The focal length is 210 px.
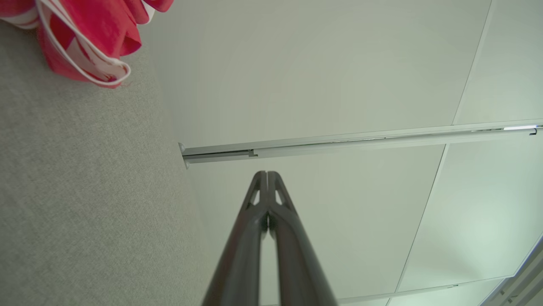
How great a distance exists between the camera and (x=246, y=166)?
80.9cm

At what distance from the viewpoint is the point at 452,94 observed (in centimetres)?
72.4

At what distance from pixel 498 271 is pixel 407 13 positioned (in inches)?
68.05

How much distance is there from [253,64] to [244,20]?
0.119m

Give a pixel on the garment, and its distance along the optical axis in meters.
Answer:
(85, 34), 0.119 meters

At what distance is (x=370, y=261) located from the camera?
111.7 centimetres

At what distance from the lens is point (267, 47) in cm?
61.8

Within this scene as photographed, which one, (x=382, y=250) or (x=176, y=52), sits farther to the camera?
(x=382, y=250)

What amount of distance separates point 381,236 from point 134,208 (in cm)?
112.1

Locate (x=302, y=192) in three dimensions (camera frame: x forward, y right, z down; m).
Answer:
(0.882, 0.126, 0.136)

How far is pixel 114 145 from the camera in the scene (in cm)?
21.0

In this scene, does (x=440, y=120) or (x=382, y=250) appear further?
(x=382, y=250)

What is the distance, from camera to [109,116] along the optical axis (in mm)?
207

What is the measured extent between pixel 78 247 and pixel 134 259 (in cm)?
7.3

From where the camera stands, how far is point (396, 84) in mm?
697

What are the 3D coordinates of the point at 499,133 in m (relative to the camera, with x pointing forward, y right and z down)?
(0.790, 0.913, -0.109)

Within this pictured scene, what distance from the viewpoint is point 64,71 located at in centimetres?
14.6

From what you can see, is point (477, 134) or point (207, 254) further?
point (477, 134)
